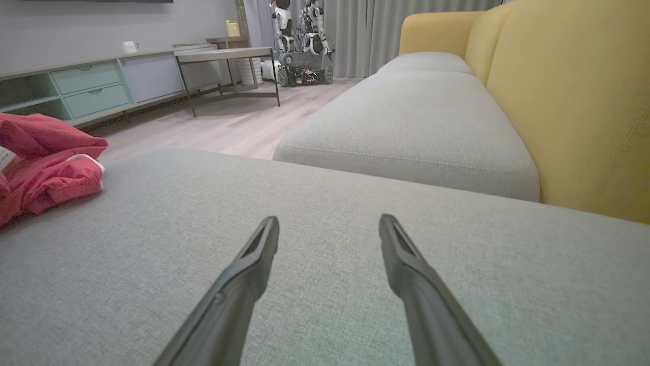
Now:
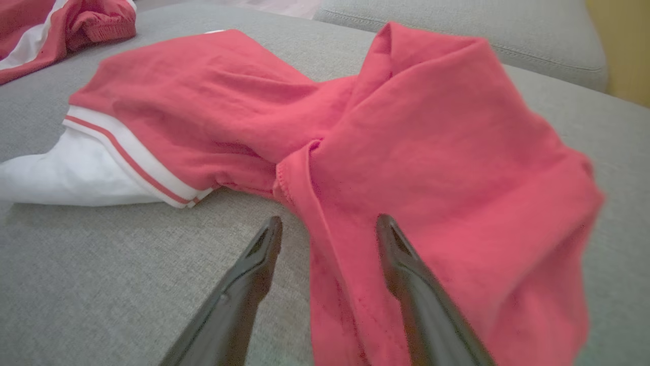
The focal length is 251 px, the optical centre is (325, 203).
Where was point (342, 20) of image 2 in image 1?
[299, 151]
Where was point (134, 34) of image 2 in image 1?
[99, 191]
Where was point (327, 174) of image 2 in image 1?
out of view
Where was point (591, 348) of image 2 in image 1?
out of view
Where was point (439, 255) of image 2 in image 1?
out of view
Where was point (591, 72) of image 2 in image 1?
[520, 174]
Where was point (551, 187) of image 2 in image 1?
out of view
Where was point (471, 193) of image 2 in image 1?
out of view
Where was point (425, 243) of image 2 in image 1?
out of view
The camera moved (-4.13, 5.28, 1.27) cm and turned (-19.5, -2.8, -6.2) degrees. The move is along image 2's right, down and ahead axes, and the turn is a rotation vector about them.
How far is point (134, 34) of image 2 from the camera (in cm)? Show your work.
Match in image 1: (99, 191)
Lens distortion: too large to triangulate
Depth: about 29.9 cm
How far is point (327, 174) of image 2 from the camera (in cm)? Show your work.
Match in image 1: out of view, so can't triangulate
Depth: about 10.4 cm
